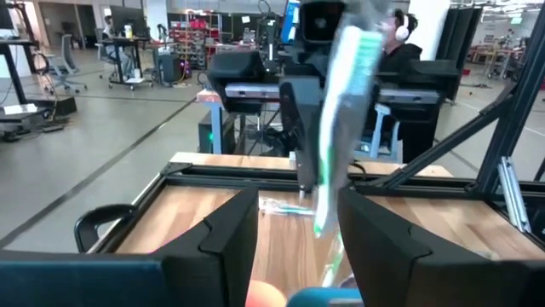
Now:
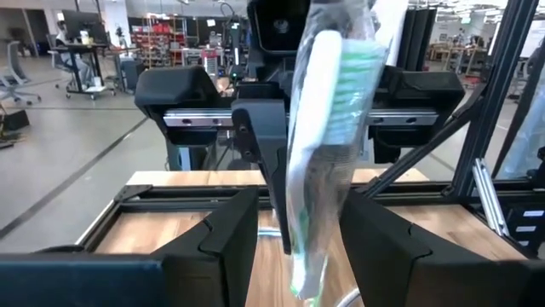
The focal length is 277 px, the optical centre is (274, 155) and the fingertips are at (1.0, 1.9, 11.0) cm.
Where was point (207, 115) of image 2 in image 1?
[258, 88]
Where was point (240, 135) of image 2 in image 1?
[283, 103]
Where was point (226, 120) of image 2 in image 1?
[271, 93]
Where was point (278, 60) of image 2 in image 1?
[315, 48]
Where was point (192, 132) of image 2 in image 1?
[243, 104]
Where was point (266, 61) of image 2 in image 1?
[306, 49]
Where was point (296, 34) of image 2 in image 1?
[331, 29]
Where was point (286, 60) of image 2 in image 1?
[321, 48]
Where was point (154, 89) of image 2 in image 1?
[222, 66]
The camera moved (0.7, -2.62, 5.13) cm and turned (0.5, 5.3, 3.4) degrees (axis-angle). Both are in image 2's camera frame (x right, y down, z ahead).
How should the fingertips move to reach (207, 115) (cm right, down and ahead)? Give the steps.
Same point in image 1: (258, 88)
Lens distortion: small
Corrected for the turn = (258, 88) rotated by (-0.5, -5.3, -3.4) degrees = (228, 92)
Disparity in y = 92 − 115 = -23 px
Pixels from centre = 92 − 155 = -63 px
Depth = (focal length × move down − pixels from centre × move ahead) ÷ disparity = (277 × (-2.62) − (-63) × 5.13) ÷ (-23) = (-725.74 − (-323.19)) ÷ (-23) = -402.55 ÷ (-23) = 17.5 cm
Right of the camera = (x − centre x) × depth ÷ focal length = (207 − 274) × 17.5 ÷ 277 = -4.2 cm
Down from the camera = (y − centre y) × depth ÷ focal length = (115 − 155) × 17.5 ÷ 277 = -2.5 cm
Offset = (right, down, depth) − fingertips = (-4.2, -2.5, 17.5) − (1.0, 1.9, 11.0) = (-5.2, -4.4, 6.5) cm
Between the fingers? no
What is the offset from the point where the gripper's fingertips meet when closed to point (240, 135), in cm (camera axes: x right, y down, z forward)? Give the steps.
Same point in image 1: (283, 103)
Lens distortion: small
Corrected for the turn = (283, 103) rotated by (-0.5, -5.3, -3.4) degrees = (254, 106)
Disparity in y = 106 − 135 = -29 px
Pixels from centre = 106 − 155 = -49 px
Depth = (focal length × move down − pixels from centre × move ahead) ÷ disparity = (277 × (-2.62) − (-49) × 5.13) ÷ (-29) = (-725.74 − (-251.37)) ÷ (-29) = -474.37 ÷ (-29) = 16.4 cm
Right of the camera = (x − centre x) × depth ÷ focal length = (240 − 274) × 16.4 ÷ 277 = -2.0 cm
Down from the camera = (y − centre y) × depth ÷ focal length = (135 − 155) × 16.4 ÷ 277 = -1.2 cm
Offset = (right, down, depth) − fingertips = (-2.0, -1.2, 16.4) − (1.0, 1.9, 11.0) = (-3.0, -3.1, 5.4) cm
Between the fingers? no
